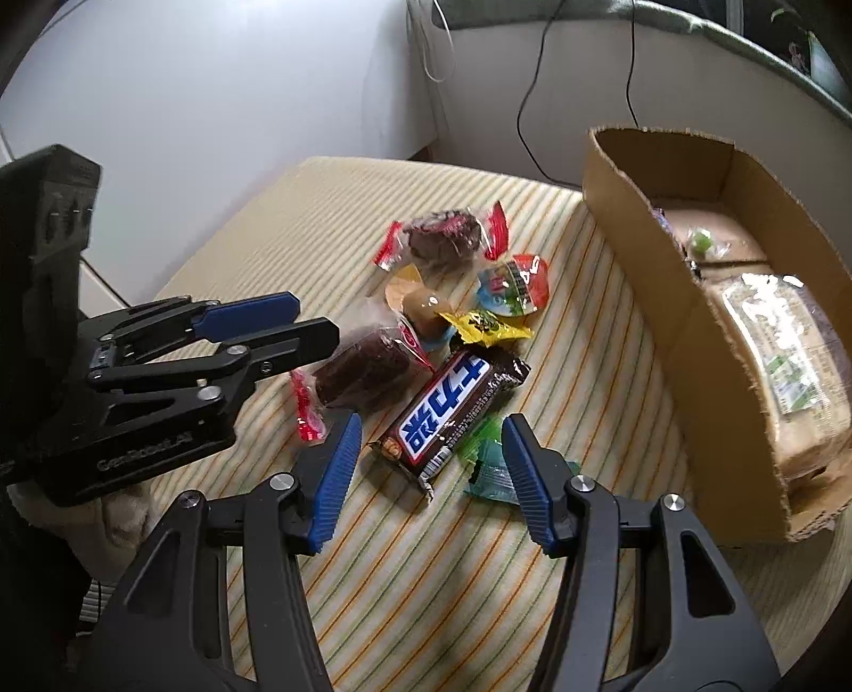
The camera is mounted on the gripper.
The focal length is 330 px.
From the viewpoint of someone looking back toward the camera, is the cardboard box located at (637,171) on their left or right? left
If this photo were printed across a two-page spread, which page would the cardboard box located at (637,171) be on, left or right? right
